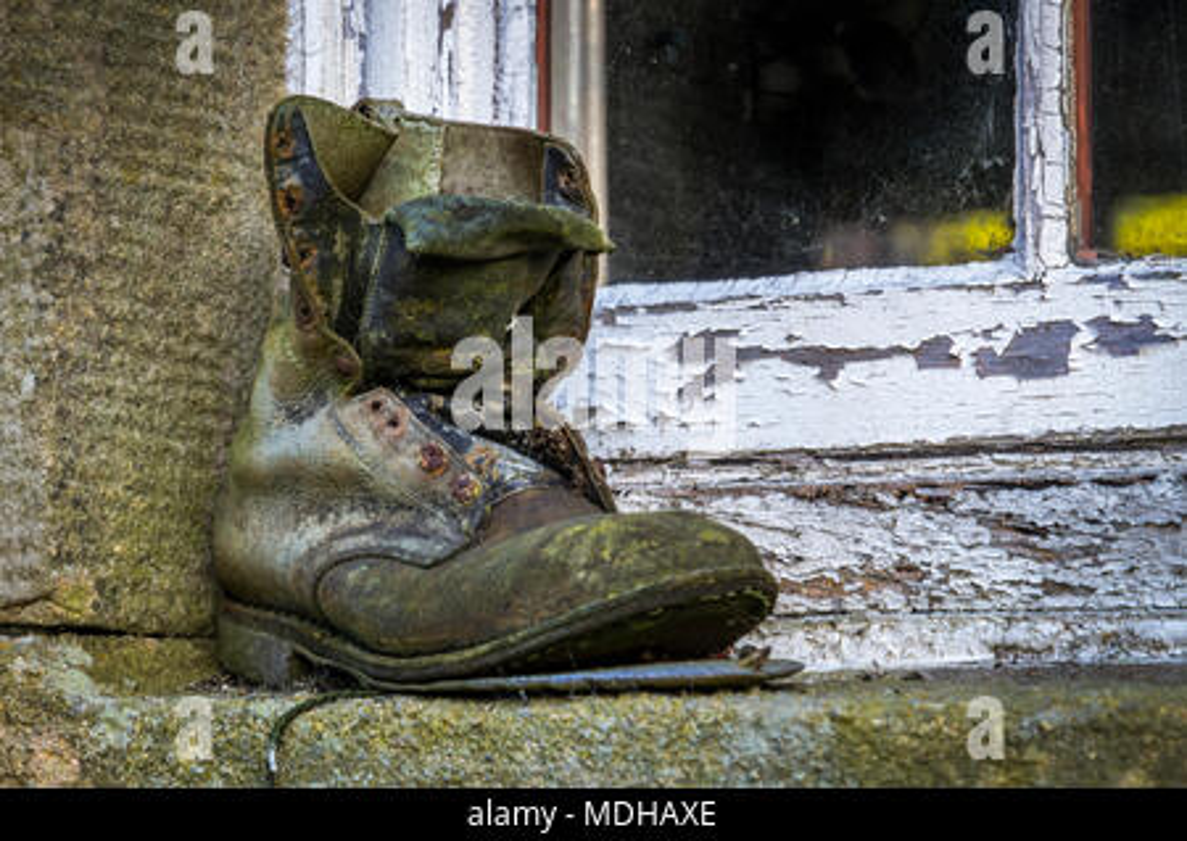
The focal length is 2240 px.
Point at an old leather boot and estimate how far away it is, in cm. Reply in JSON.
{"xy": [394, 462], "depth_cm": 106.8}
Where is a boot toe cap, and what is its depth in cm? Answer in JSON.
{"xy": [563, 591], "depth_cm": 94.7}
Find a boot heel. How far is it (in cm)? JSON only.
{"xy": [257, 655], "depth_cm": 110.4}
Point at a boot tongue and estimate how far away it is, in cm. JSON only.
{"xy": [491, 228], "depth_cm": 104.4}
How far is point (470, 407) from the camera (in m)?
1.095
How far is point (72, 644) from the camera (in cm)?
111.6
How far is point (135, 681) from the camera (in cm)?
113.2
